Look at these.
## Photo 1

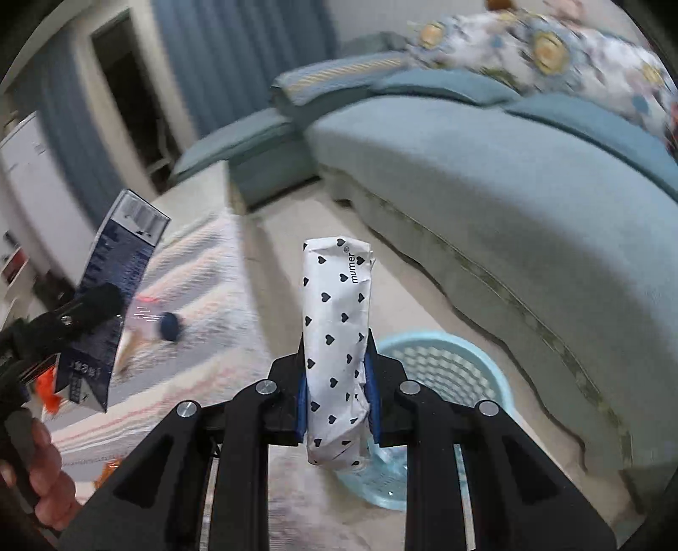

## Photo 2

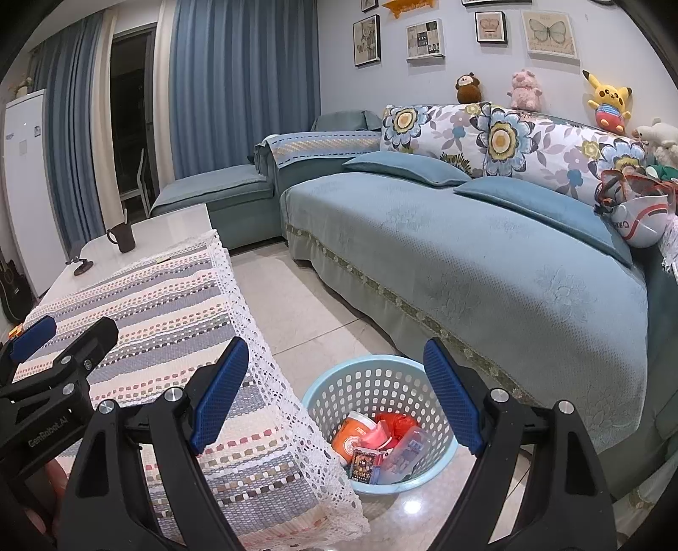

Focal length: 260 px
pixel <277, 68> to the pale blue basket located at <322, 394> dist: 2669 mm
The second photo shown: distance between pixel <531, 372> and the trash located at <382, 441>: 334 mm
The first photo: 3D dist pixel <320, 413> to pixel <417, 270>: 771 mm
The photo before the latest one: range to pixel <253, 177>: 1235 mm
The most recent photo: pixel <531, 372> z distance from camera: 397 mm
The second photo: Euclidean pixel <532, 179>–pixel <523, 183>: 66 mm
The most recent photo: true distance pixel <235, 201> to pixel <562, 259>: 1421 mm
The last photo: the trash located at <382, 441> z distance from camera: 438 mm
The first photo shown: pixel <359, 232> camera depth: 1011 mm
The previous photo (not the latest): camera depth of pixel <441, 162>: 455 mm
